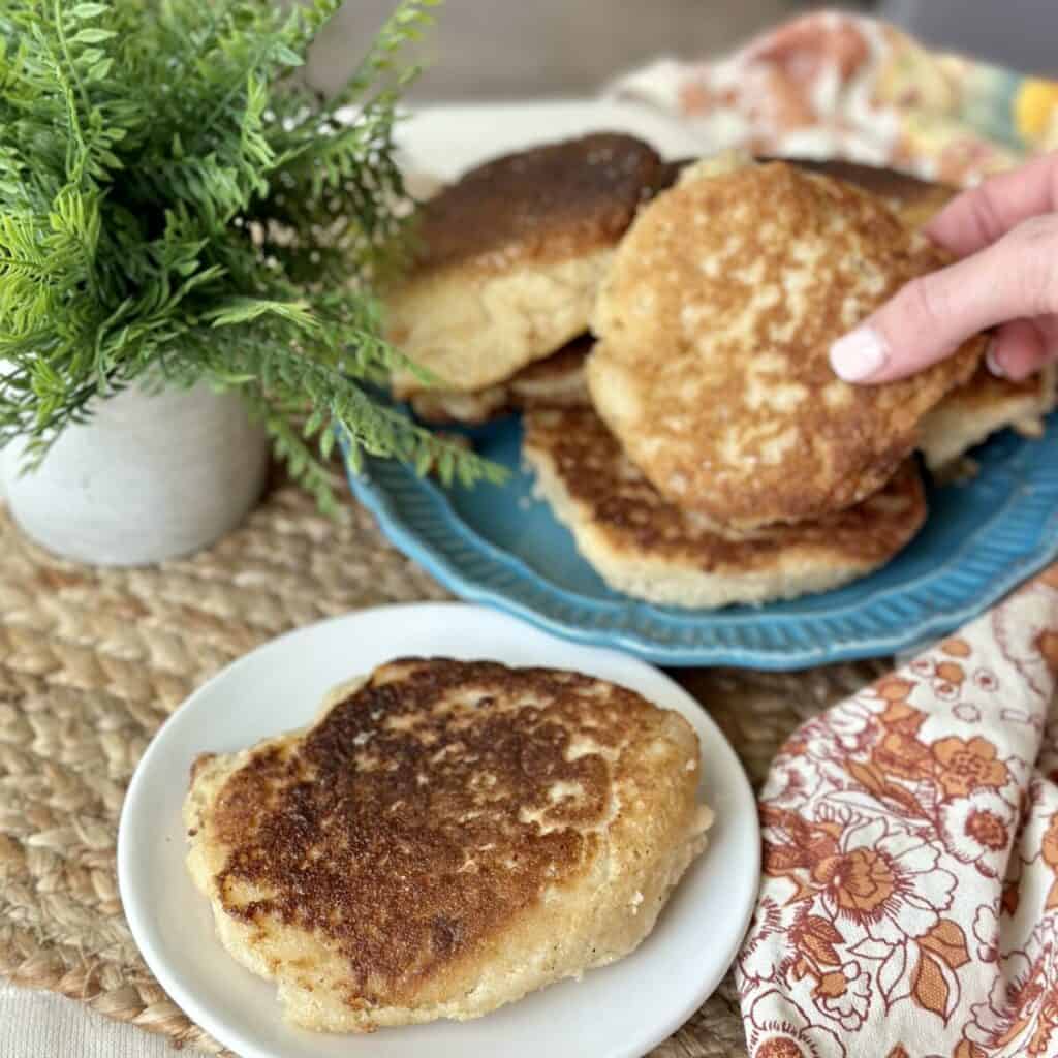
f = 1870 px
the pancake-like cake located at <446, 840> depth	43.7 cm
the spot at <246, 872> z distance from camera	43.4 cm
the spot at <598, 230> depth value	57.1 cm
lens-to-spot at <422, 725> distance	46.8 cm
Euclidean distance the spot at <246, 872> to the pancake-like cake located at <446, 840>	4.7 cm
the spot at <52, 327> observed depth	45.5 cm
